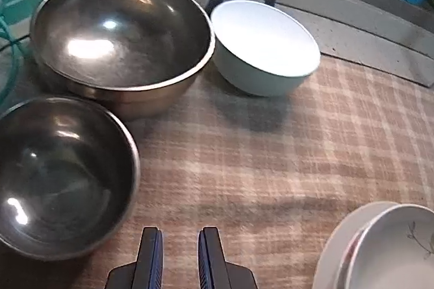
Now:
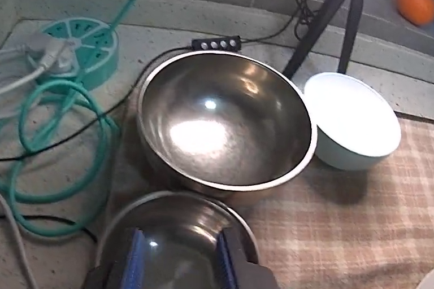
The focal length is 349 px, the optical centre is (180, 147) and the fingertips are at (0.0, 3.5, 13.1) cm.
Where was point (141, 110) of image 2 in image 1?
[36, 24]
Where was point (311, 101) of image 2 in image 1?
[218, 21]
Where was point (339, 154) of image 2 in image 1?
[249, 77]
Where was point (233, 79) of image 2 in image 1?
out of view
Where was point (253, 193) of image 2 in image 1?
[140, 98]
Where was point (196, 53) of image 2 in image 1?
out of view
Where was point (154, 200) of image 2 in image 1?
[32, 104]
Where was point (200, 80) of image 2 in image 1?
[102, 0]
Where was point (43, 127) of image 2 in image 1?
out of view
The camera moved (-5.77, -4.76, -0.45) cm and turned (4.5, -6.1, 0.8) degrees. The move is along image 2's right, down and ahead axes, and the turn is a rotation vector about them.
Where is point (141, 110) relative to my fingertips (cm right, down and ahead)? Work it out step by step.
Same point in image 1: (36, 24)
Lens distortion: too large to triangulate
Estimated depth ≈ 26.1 cm
Right of the camera = (x − centre x) × depth ÷ focal length = (141 − 180) × 26.1 ÷ 349 = -2.9 cm
Down from the camera = (y − centre y) × depth ÷ focal length = (110 − 147) × 26.1 ÷ 349 = -2.8 cm
From the fingertips = (right, down, depth) − fingertips = (-2.9, -2.8, 26.1) − (0.0, 3.5, 13.1) = (-2.9, -6.3, 13.0) cm
If I closed now, would that point be between the fingertips? no
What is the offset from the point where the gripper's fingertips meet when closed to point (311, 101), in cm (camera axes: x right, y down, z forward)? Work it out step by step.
Same point in image 1: (218, 21)
Lens distortion: too large to triangulate
Estimated depth ≈ 30.9 cm
Right of the camera ≈ 12.3 cm
Down from the camera ≈ -4.3 cm
From the fingertips = (right, down, depth) − fingertips = (12.3, -4.3, 30.9) − (0.0, 3.5, 13.1) = (12.3, -7.8, 17.8) cm
If I closed now, would that point be between the fingertips? no
